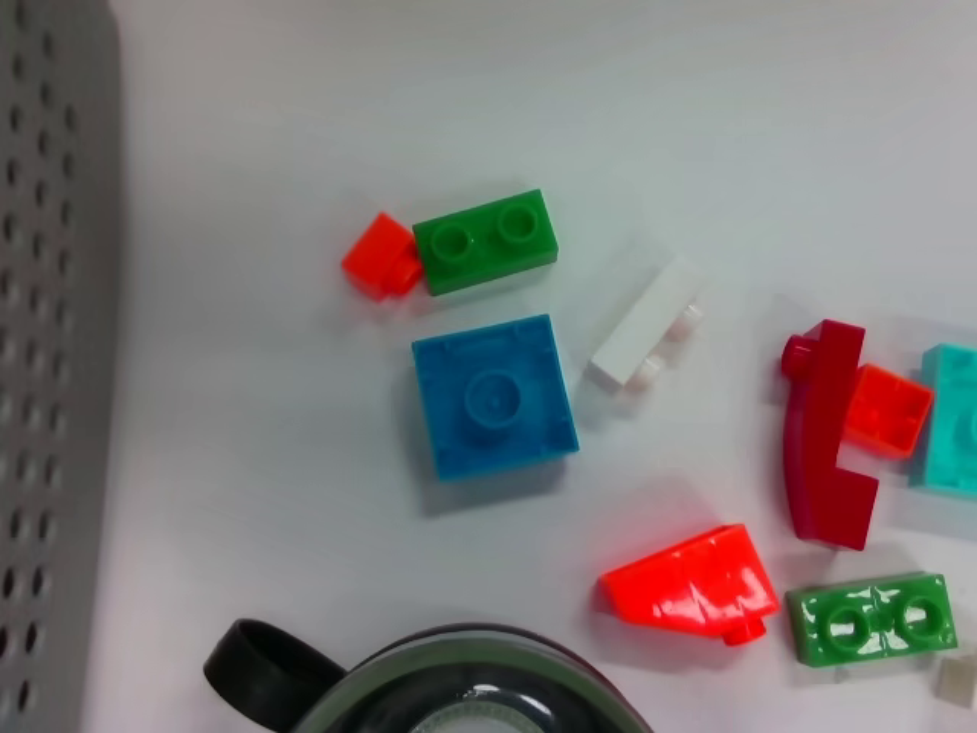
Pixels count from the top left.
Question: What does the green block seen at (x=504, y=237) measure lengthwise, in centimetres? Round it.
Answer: 3 centimeters

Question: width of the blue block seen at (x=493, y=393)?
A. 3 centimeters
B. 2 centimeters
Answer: A

